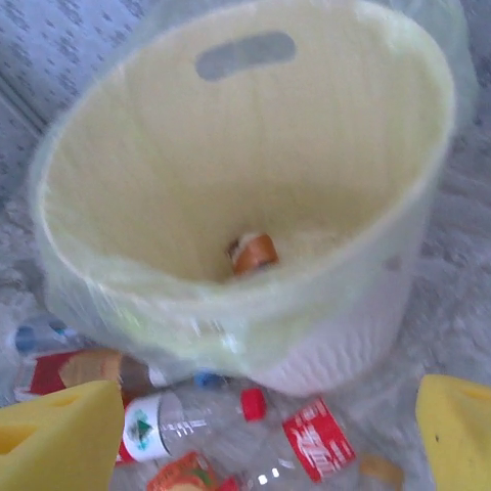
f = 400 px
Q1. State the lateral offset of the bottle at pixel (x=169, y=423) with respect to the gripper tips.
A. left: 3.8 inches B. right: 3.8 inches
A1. A

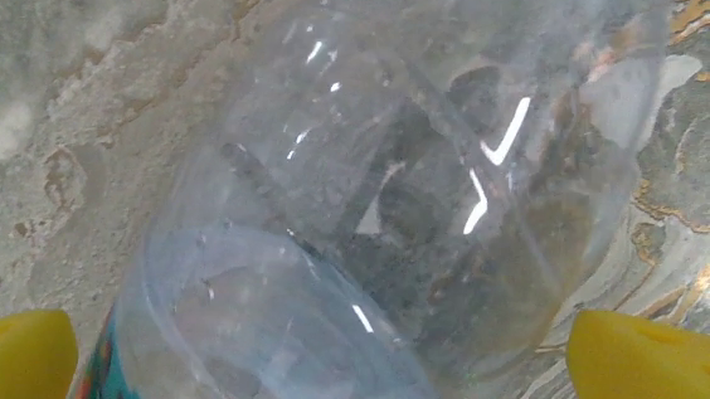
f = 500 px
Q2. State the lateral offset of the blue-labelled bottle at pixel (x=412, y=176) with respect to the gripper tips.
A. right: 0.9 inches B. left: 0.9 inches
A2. A

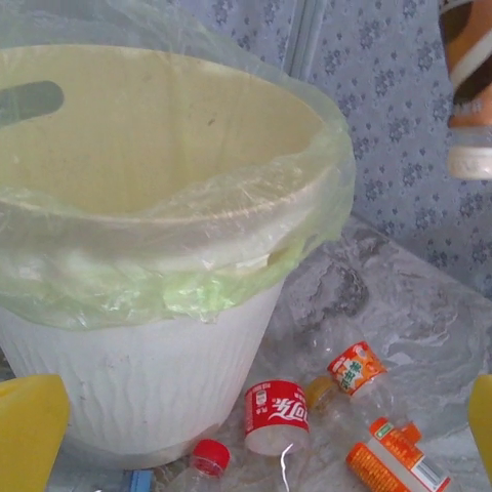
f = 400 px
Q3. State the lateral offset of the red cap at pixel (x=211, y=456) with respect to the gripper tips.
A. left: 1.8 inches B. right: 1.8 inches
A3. A

